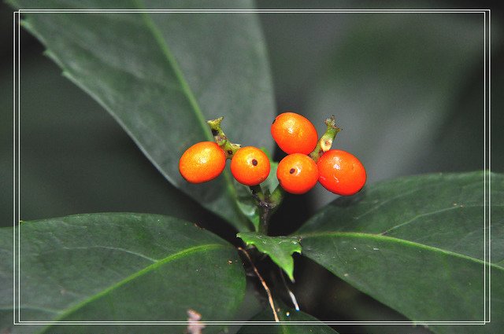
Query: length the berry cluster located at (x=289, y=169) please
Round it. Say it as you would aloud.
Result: Three centimetres
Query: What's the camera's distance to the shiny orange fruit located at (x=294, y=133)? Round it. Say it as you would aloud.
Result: Thirteen centimetres
